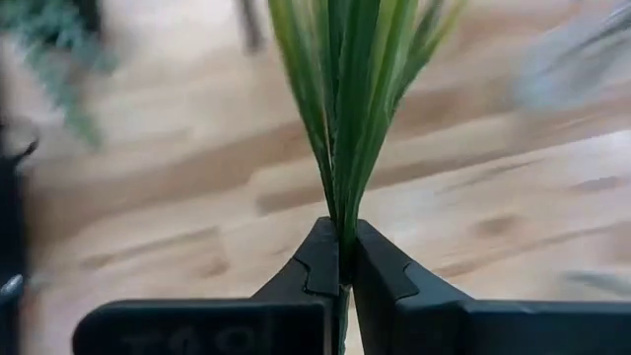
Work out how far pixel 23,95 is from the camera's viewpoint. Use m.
Roughly 0.302 meters.
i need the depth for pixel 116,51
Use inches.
Roughly 12.6 inches.
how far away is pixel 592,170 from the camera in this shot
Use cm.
Roughly 33.1 centimeters.
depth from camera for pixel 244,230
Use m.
Roughly 0.298 meters.
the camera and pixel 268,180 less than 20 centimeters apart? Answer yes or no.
No.
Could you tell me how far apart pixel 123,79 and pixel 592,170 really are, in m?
Roughly 0.489 meters.
